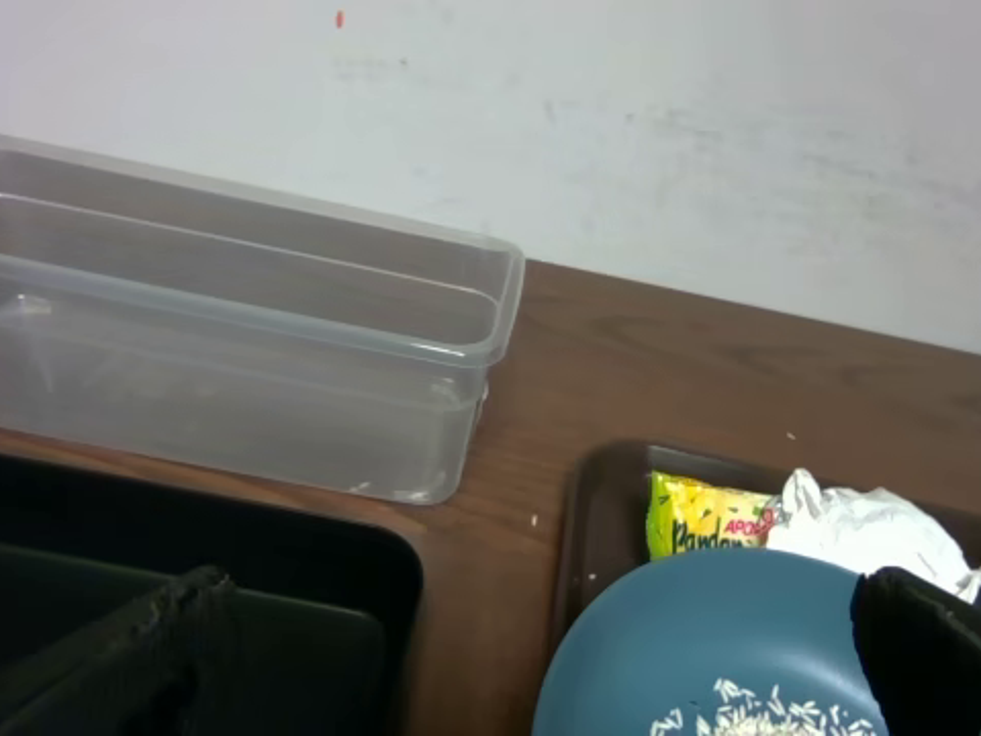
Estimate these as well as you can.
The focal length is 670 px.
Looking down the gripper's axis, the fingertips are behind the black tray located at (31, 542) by 0.14 m.
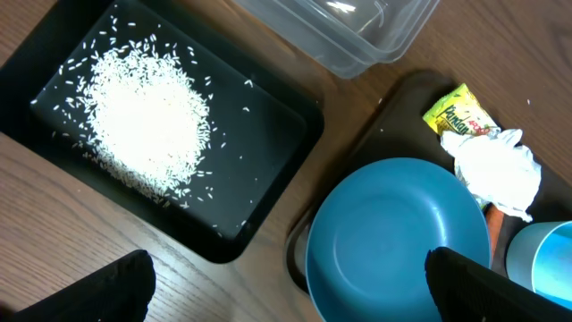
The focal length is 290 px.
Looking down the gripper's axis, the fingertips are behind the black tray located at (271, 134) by 0.23 m.
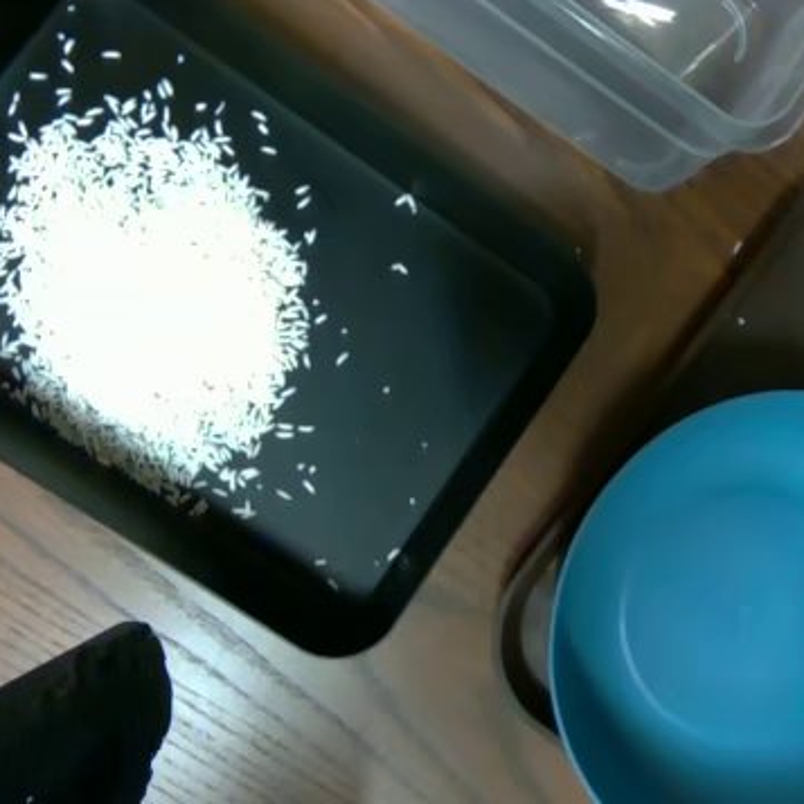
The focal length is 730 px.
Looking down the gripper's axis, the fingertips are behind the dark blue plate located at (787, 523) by 0.21 m.
